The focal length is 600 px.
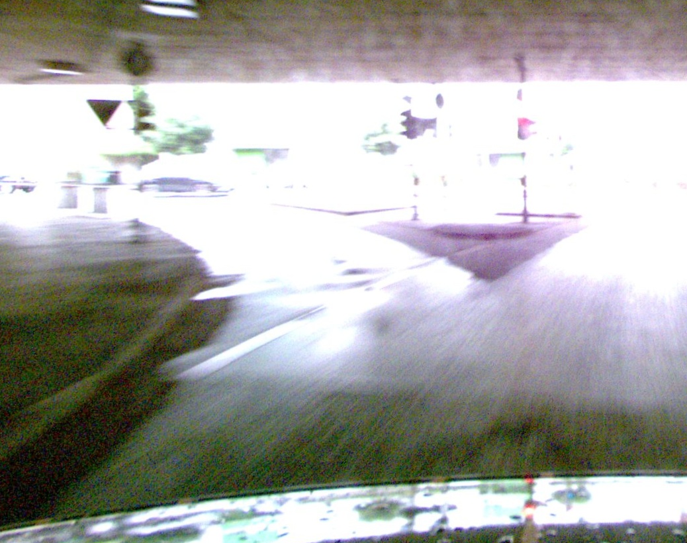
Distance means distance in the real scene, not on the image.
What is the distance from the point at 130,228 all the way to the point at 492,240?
9.73m

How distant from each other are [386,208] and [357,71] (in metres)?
4.97

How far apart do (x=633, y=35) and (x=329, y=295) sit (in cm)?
846

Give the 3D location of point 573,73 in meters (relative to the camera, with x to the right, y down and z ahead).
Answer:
(6.54, -5.68, 16.08)

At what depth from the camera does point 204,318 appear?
26.4ft

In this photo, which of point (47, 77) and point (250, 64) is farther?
point (47, 77)

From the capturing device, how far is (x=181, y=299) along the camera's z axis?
8972 mm

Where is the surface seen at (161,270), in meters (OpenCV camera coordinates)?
(-2.58, -0.09, 10.98)

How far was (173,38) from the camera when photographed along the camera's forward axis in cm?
1341

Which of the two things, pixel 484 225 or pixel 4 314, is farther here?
pixel 484 225

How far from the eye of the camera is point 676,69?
1498cm

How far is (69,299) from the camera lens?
9.07m

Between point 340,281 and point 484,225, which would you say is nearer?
point 340,281

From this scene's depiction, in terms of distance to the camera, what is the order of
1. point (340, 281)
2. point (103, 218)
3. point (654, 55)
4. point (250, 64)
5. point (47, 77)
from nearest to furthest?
point (340, 281), point (654, 55), point (250, 64), point (47, 77), point (103, 218)

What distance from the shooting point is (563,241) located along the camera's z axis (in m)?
11.7

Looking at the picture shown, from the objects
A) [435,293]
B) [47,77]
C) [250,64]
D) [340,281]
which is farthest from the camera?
[47,77]

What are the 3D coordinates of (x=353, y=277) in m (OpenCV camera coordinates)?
(0.24, 0.10, 9.70)

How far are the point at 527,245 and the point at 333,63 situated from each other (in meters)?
7.20

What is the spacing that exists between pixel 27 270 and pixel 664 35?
12262mm

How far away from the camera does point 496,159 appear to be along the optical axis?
44.6m

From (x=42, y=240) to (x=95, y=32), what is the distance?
4778 mm

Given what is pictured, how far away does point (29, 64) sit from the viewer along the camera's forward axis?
17162mm

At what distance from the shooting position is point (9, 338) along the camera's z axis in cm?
728
